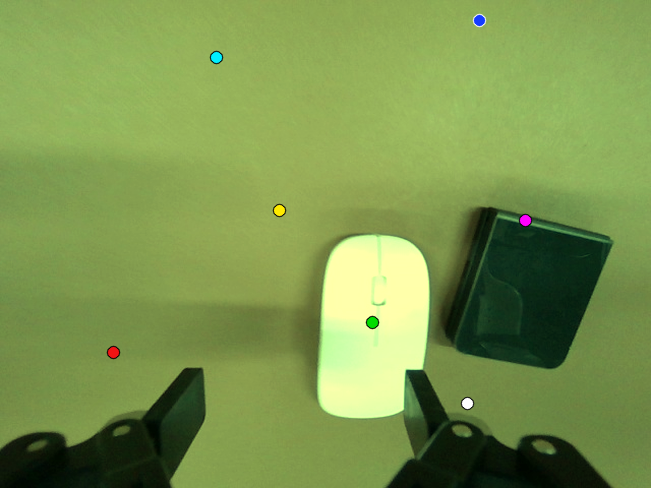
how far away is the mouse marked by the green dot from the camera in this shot 20.7 centimeters
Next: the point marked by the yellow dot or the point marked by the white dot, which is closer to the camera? the point marked by the yellow dot
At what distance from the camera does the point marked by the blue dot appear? 19.4 centimeters
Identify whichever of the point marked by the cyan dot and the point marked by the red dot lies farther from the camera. the point marked by the red dot
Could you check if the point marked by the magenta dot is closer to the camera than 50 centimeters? yes
